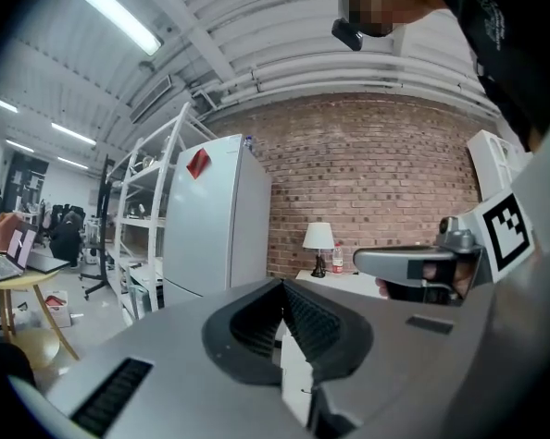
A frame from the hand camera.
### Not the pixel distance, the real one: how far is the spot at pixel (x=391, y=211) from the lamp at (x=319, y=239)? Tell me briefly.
I'd say 0.647 m.

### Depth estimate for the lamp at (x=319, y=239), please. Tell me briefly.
About 0.838 m from the camera.

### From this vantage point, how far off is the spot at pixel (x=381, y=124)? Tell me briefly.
Roughly 0.944 m from the viewpoint.

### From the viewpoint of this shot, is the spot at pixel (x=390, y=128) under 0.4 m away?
Nope

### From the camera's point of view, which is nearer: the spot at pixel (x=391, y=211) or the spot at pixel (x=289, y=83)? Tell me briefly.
The spot at pixel (x=391, y=211) is nearer.

